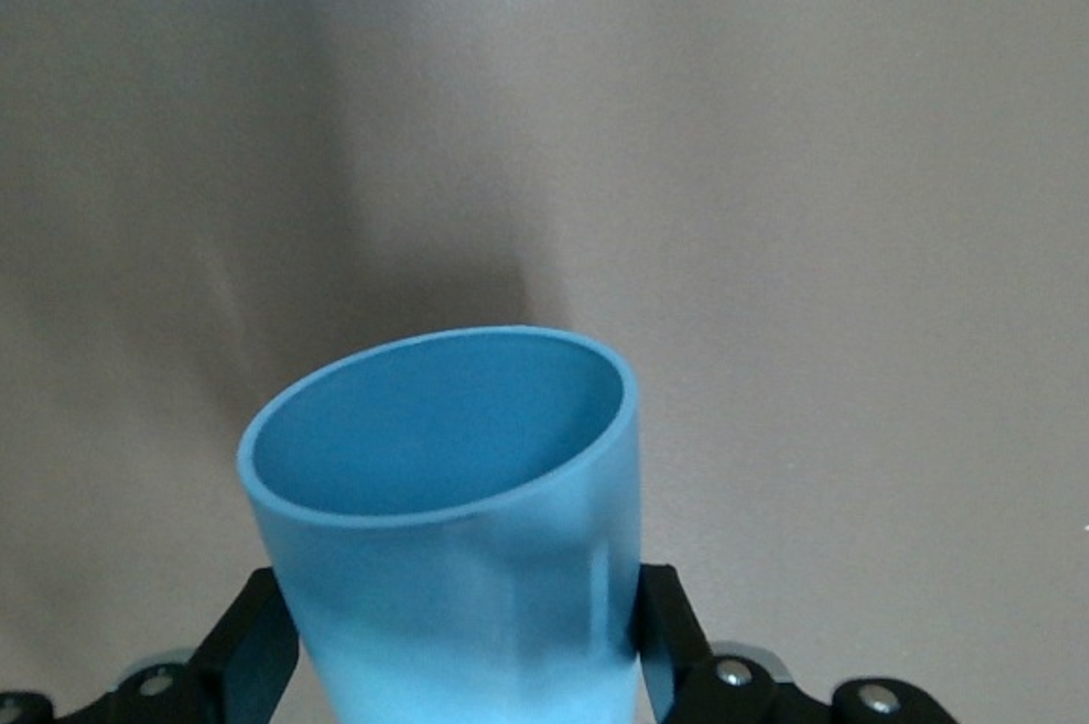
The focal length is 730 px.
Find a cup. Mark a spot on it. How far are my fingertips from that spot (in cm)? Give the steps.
Where the fingertips would meet: at (467, 593), depth: about 16.4 cm
Cup: at (442, 484), depth: about 17.8 cm
Ahead = object depth - fingertip depth = 17.8 - 16.4 = 1.4 cm
Right of the fingertips: about -0.7 cm
Down from the fingertips: about -2.2 cm
Total distance = sqrt(ahead^2 + right^2 + down^2) = sqrt(1.4^2 + (-0.7)^2 + (-2.2)^2) = 2.7 cm
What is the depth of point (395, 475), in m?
0.174
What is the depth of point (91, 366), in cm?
18.9
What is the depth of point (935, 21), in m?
0.200
